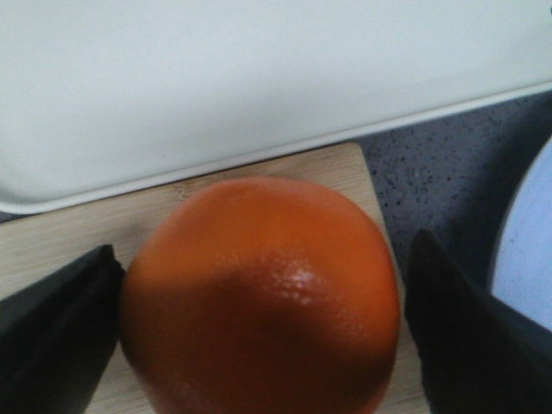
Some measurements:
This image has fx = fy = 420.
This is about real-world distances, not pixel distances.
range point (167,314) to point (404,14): 165 millimeters
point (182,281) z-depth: 92 millimeters
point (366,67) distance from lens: 184 millimeters
